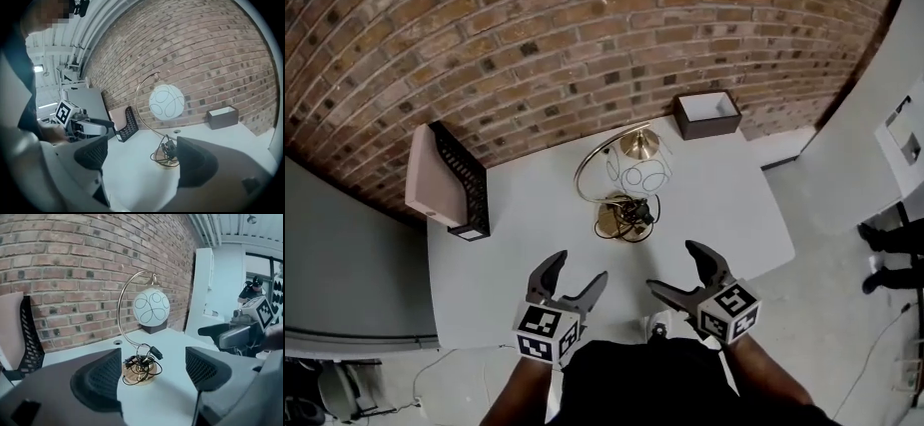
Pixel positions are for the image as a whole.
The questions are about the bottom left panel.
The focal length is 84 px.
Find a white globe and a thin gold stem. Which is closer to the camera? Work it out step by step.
White globe: pixel (151, 305), depth ≈ 24.6 cm
Thin gold stem: pixel (118, 313), depth ≈ 20.3 cm
Depths: 20.3 < 24.6
Closer: thin gold stem
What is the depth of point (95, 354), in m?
0.065
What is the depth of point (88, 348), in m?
0.389
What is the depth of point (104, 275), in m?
0.428
